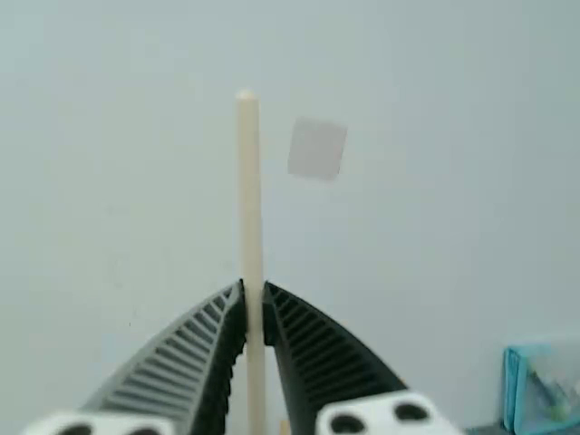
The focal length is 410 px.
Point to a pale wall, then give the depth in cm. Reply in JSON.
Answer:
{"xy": [434, 227], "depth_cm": 45.1}

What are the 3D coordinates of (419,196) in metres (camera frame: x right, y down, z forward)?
(0.140, -0.023, 0.438)

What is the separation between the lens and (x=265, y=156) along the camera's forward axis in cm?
39.2

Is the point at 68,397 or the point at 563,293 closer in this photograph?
the point at 68,397

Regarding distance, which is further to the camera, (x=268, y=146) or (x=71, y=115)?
(x=268, y=146)

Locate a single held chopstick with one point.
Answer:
(246, 181)

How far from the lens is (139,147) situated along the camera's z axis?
360 mm

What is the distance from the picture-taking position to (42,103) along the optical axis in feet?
1.098

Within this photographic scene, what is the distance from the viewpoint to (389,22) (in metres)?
0.390

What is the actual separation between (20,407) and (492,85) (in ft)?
1.819

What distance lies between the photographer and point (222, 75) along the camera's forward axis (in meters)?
0.369

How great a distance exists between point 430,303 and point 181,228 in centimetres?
29.1

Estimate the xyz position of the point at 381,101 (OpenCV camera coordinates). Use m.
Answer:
(0.091, -0.114, 0.405)

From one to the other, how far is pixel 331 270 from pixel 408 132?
0.534 feet

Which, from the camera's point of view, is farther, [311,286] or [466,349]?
[466,349]

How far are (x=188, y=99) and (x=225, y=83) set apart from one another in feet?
0.119

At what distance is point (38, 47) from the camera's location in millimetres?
326

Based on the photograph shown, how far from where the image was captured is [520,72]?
1.424 feet

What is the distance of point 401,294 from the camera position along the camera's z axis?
460 mm
